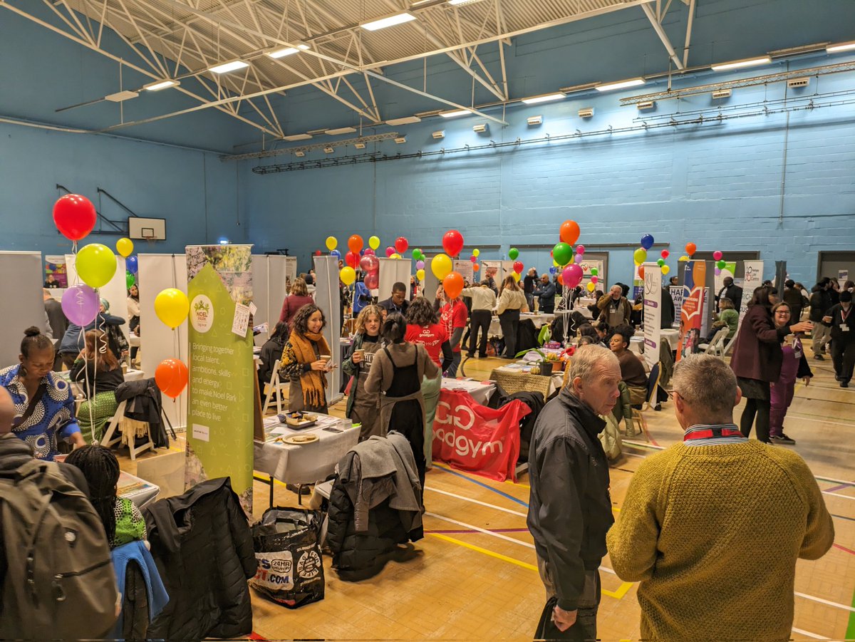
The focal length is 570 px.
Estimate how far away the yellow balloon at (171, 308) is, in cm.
423.8
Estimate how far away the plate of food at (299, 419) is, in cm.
400.4
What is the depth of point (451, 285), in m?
7.473
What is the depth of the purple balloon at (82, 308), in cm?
406.2
